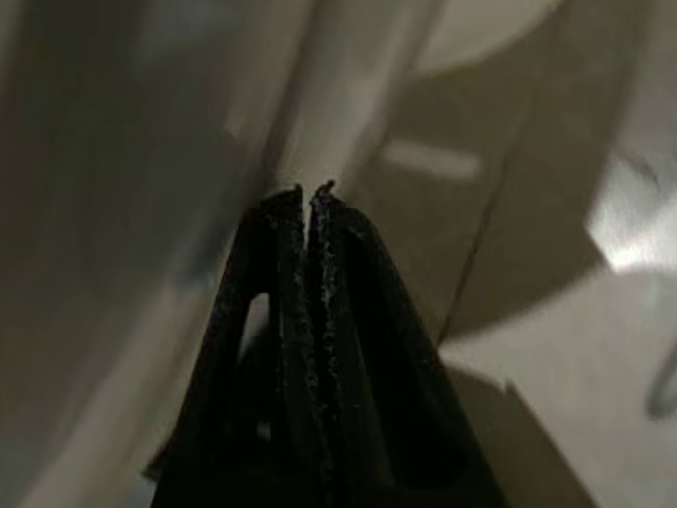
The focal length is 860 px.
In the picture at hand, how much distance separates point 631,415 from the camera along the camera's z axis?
1.752 ft

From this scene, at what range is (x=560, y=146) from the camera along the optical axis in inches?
20.19

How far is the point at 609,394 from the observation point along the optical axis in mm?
538

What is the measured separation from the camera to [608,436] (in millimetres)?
542

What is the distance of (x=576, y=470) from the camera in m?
0.56

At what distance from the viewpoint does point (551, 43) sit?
0.49 meters
